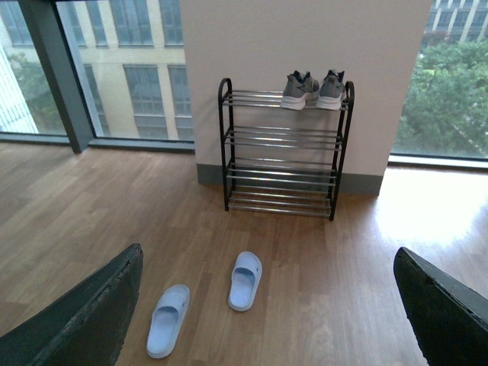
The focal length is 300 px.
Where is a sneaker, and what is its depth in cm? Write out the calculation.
Location: (332, 89)
Edge pixels: (328, 109), (338, 73)
Apparent size = √((338 − 328)² + (109 − 73)²) = 37 px
Physical size ≈ 12.0 cm
Distance from the camera = focal length × physical size / apparent size = 300 × 12.0 / 37 = 97.3 cm
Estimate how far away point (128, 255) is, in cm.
9.1
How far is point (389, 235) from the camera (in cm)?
114.6
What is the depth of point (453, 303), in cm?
7.4
